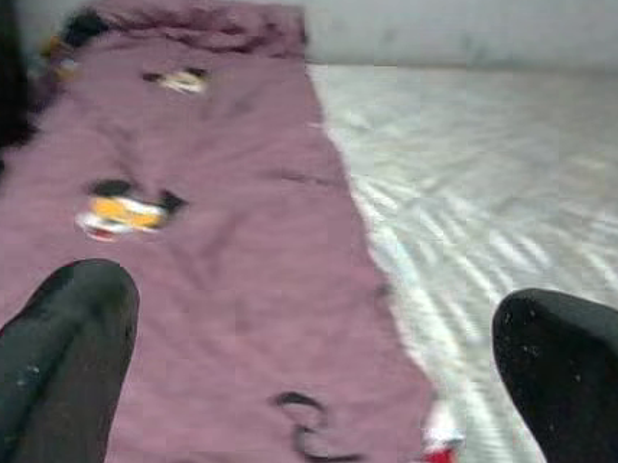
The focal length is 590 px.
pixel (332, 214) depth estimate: 67.5 centimeters.
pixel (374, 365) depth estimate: 44.6 centimeters.
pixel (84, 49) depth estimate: 114.0 centimeters.
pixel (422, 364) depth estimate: 49.5 centimeters.
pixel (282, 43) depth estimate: 120.0 centimeters.
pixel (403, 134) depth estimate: 97.4 centimeters.
